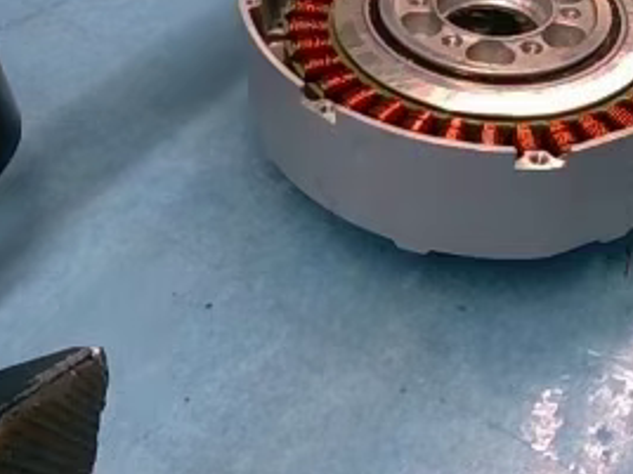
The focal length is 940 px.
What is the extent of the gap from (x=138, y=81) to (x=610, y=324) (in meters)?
0.107

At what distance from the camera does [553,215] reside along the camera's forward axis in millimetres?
138

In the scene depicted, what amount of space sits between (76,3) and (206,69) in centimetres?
4.2

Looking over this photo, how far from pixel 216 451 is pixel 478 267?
0.055m

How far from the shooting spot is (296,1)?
16.8 cm

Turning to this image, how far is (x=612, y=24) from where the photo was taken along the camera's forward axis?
0.523 feet

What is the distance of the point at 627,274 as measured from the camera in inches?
6.13

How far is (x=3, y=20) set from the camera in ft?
0.696

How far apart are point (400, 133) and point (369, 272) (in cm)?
3.3

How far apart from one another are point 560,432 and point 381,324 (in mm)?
32

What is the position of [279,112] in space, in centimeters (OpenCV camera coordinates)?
(-0.6, -2.0, 14.9)

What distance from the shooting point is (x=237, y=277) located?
15.6 centimetres

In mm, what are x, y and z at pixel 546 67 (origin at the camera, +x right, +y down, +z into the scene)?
(37, -27, 150)

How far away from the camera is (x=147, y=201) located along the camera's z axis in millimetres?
169

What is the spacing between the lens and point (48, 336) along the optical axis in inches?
5.75

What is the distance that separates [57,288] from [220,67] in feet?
0.221

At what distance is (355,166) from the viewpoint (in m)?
0.141

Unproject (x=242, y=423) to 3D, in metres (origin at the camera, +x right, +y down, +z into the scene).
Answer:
(-0.011, 0.027, 0.135)
